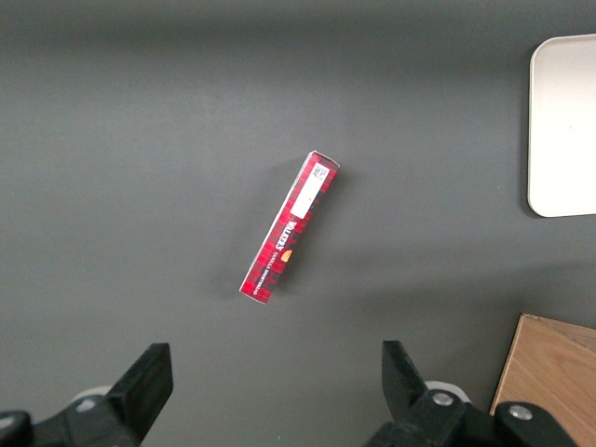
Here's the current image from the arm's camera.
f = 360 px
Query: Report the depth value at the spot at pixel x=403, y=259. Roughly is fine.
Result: 0.57 m.
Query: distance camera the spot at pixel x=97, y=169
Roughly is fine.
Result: 0.54 m.
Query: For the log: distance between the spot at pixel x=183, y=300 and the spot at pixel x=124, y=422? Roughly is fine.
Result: 0.49 m.
